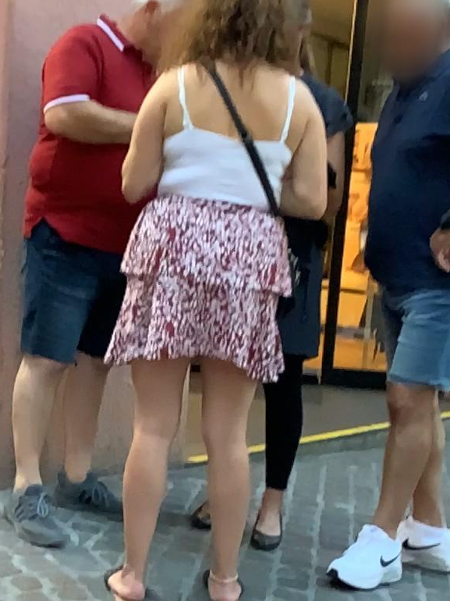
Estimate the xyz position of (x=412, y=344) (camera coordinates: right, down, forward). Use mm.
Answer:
(538, 128, 3674)

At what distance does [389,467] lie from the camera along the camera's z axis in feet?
12.0

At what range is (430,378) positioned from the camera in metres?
3.68

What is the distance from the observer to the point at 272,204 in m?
3.12

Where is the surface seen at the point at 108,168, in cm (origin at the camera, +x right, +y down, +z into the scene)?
(-33, -37, 354)

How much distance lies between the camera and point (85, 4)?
394 cm

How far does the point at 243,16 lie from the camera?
309 cm

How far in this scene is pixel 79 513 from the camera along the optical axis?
3.69m

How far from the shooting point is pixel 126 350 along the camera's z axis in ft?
10.1

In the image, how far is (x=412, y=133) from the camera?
3642mm

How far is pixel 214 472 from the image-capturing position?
3.30m
